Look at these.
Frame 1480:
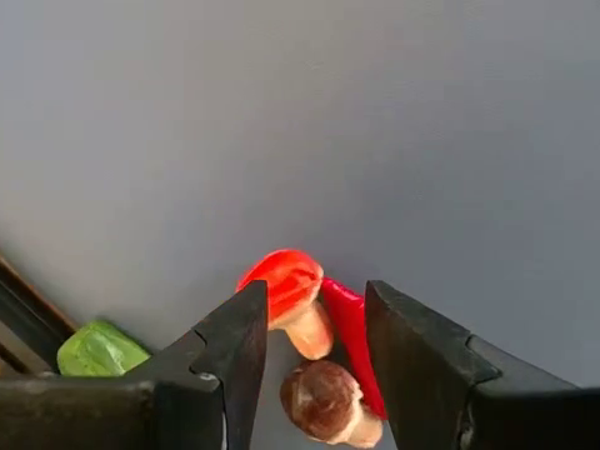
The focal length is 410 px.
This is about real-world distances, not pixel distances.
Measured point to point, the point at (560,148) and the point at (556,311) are 5.3 cm apart.
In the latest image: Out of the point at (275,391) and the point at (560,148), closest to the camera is the point at (560,148).
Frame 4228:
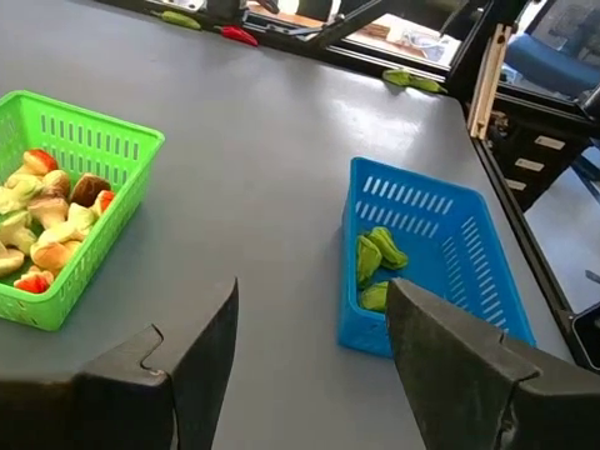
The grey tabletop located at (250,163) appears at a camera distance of 38.2 cm.
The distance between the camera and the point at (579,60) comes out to 253.6 cm.
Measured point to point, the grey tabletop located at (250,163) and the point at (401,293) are 30.3 cm apart.
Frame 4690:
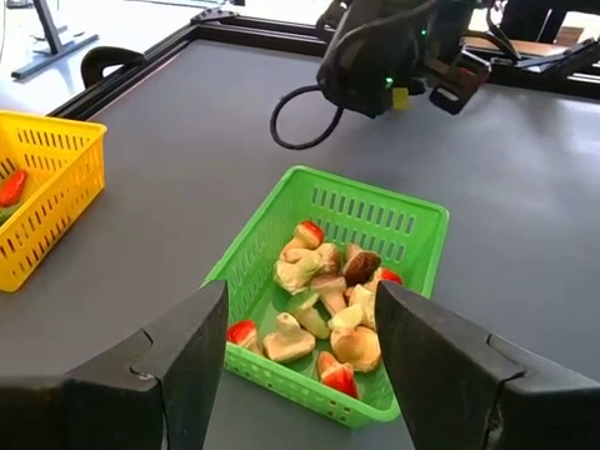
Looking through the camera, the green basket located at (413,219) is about 28.1 cm away.
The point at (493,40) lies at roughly 54.0 cm from the camera.
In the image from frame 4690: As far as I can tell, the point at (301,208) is 30.8 cm from the camera.
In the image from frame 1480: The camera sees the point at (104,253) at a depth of 14.8 cm.
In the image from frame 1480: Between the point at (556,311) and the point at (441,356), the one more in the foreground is the point at (441,356).
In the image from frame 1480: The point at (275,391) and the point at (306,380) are 3.3 cm apart.
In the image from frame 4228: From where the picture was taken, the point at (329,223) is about 35.4 cm away.
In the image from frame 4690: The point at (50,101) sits 215.6 cm from the camera.
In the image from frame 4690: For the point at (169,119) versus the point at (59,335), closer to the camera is the point at (59,335).
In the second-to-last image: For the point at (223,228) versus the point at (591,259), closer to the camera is the point at (223,228).
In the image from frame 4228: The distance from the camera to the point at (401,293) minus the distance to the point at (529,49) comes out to -243.8 cm.
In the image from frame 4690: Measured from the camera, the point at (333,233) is 31.0 cm away.
